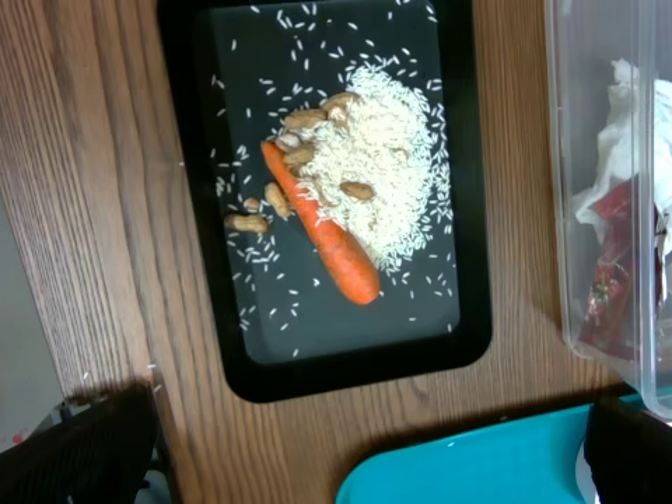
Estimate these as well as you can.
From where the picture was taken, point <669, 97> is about 12.0 in away.
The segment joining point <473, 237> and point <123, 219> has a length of 9.7 in.
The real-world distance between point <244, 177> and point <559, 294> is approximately 10.3 in.
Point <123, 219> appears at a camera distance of 12.4 in.
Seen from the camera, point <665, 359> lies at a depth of 14.3 in.
